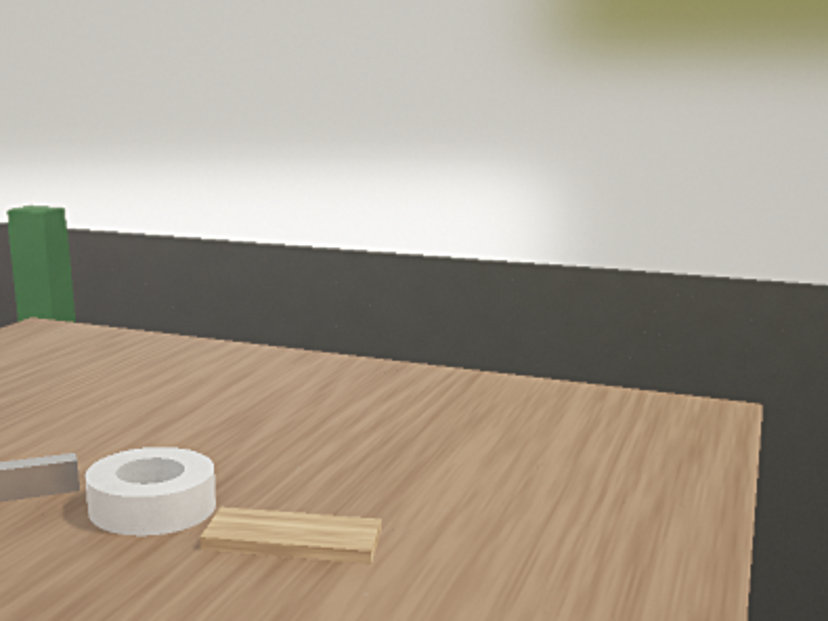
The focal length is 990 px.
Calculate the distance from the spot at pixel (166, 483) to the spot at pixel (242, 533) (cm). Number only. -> 5
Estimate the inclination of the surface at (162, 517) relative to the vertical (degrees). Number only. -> 0
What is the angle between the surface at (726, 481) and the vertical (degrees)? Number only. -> 90
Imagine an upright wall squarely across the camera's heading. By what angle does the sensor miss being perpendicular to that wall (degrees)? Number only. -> 77
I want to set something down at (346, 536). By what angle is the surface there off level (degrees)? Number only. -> 0
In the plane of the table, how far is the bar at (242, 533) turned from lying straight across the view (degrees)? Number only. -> 6
